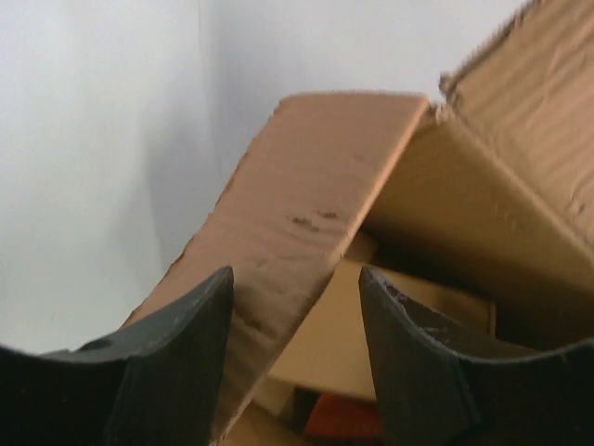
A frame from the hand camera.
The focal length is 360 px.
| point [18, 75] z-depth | 0.26 m. |
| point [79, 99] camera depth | 0.27 m. |
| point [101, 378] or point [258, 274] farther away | Point [258, 274]. |
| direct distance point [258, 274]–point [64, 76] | 0.24 m. |
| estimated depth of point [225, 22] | 0.32 m. |
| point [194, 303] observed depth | 0.10 m. |
